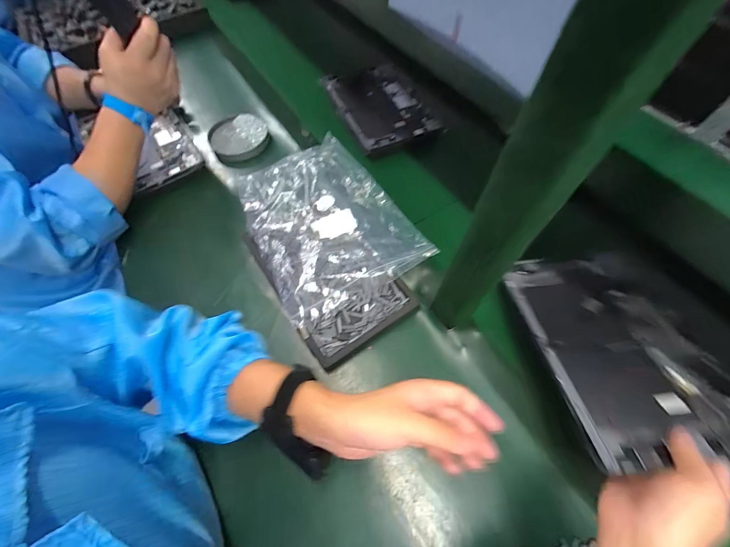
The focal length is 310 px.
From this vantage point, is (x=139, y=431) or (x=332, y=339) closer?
(x=139, y=431)

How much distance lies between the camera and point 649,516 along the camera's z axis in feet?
0.768

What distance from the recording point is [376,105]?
64.6cm

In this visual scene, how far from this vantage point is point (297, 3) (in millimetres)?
916

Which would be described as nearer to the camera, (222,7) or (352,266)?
(352,266)

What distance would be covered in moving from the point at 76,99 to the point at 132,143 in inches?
10.91

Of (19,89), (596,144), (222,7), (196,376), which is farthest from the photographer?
(222,7)

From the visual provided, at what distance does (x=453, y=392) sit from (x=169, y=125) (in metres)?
0.676

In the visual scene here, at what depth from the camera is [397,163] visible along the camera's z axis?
1.947 ft

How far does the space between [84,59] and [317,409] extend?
36.11 inches

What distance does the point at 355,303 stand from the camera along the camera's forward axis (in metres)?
0.431

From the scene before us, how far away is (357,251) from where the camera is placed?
1.492 ft

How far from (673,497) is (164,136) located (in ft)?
2.702

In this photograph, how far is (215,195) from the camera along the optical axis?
0.551 metres

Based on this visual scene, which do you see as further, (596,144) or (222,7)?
(222,7)

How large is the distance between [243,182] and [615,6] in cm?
51.2

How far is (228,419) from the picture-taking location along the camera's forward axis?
1.015 feet

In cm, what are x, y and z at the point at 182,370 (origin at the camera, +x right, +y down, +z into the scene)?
(-15.8, 8.4, 27.3)

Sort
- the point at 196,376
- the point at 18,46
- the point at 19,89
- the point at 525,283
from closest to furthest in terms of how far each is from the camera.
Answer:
1. the point at 196,376
2. the point at 525,283
3. the point at 19,89
4. the point at 18,46

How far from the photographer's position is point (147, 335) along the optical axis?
0.289 meters

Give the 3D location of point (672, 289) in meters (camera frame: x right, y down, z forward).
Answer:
(0.395, 0.020, 0.403)

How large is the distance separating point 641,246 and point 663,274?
50mm

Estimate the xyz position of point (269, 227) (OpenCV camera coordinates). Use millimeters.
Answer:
(-147, -71, 481)
